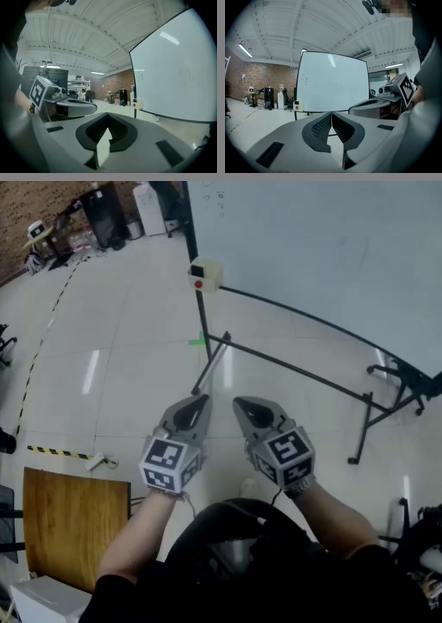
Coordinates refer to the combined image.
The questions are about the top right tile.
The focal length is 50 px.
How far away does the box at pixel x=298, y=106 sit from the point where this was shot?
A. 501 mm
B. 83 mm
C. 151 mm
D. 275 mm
A
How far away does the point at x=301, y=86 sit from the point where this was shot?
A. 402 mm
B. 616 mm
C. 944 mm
B
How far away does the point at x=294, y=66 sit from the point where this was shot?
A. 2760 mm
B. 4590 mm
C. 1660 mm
A
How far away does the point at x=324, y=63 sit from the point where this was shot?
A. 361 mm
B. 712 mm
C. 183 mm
B
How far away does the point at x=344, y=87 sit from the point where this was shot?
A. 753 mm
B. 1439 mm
A
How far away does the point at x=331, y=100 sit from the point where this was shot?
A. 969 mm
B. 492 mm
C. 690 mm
C
